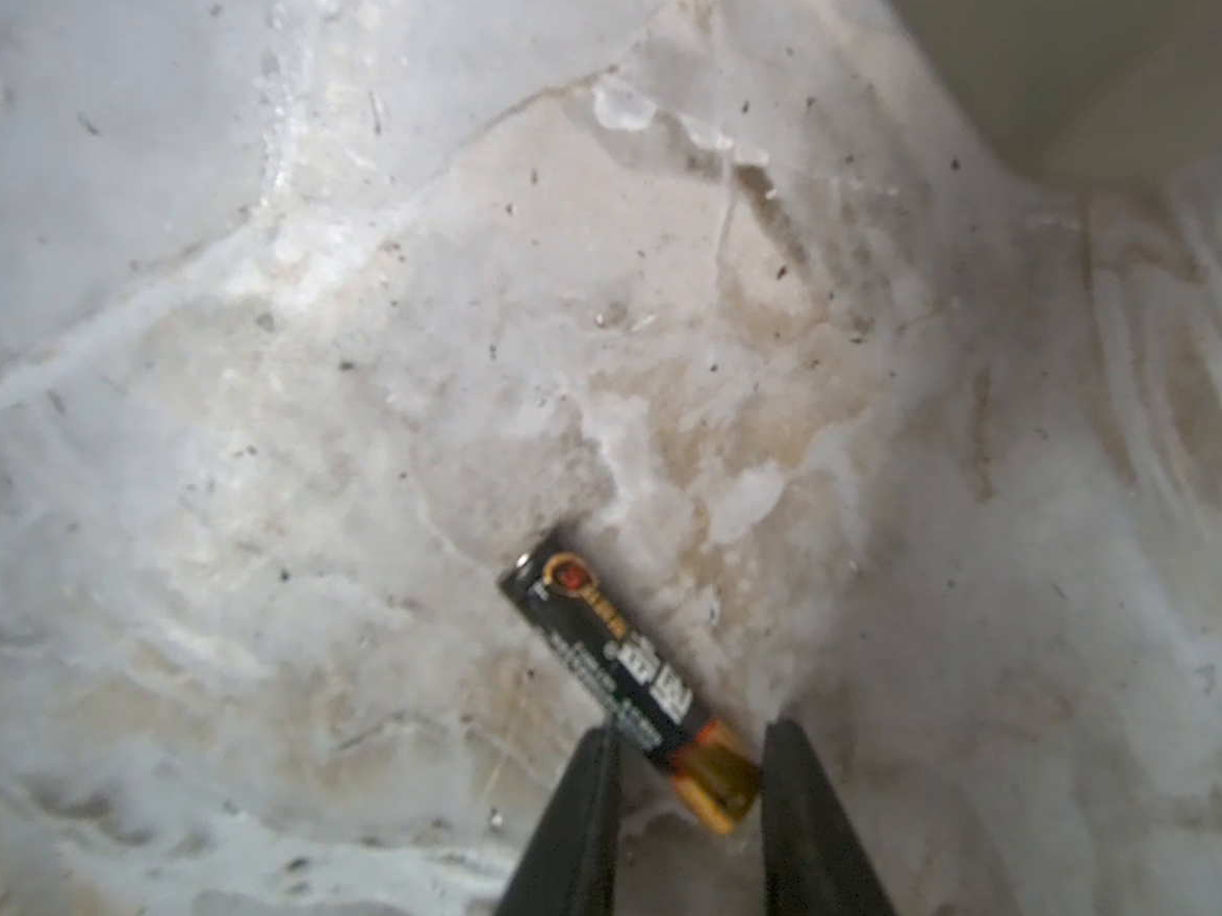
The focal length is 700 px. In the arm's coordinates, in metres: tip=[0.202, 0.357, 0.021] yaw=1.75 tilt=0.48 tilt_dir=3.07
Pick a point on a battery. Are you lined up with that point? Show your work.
Battery: pixel (613, 657)
Going straight down, the gripper lands at: (683, 755)
Error right in the picture ≈ -0.010 m
Error up in the picture ≈ 0.013 m
Picture right, in the arm's axes = (cos(yaw), sin(yaw)) = (cos(1.75), sin(1.75)) = (-0.178, 0.984)
Picture up, in the arm's axes = (-sin(yaw), cos(yaw)) = (-0.984, -0.178)
Move = error right × picture right + error up × picture up = -0.010 × (-0.178, 0.984) + 0.013 × (-0.984, -0.178) = (-0.011, -0.012) m
Target = tip + move = (0.202, 0.357) + (-0.011, -0.012) = (0.191, 0.345) m
Distance to move = √((-0.011)² + (-0.012)²) = 0.016 m
Lined up (within 0.02 m)? 0.016 < 0.02, so yes
